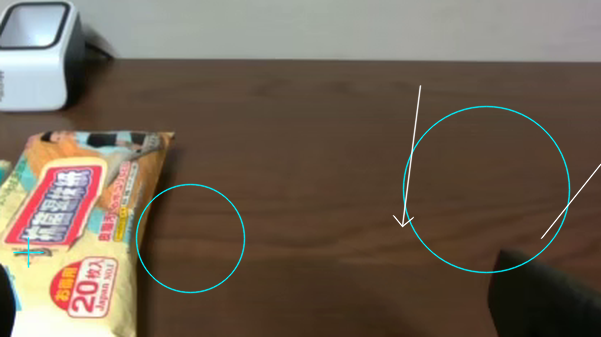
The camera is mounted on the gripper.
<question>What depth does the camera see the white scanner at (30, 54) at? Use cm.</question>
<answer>It's roughly 43.5 centimeters from the lens.</answer>
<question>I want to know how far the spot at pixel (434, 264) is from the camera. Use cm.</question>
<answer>Depth: 33.1 centimeters.</answer>
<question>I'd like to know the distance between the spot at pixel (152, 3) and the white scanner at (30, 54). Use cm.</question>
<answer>The distance is about 17.0 centimeters.</answer>
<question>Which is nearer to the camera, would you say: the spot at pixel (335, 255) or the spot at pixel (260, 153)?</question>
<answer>Going with the spot at pixel (335, 255).</answer>
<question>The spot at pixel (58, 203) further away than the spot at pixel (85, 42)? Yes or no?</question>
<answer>no</answer>
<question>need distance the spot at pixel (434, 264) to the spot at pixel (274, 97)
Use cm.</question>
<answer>approx 26.0 centimeters</answer>
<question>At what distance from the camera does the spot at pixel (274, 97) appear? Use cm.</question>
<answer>The depth is 51.5 centimeters.</answer>
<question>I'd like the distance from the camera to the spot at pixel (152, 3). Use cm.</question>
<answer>About 54.9 centimeters from the camera.</answer>
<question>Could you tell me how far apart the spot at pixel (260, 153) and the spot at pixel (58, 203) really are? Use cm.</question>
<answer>Approximately 18.3 centimeters.</answer>
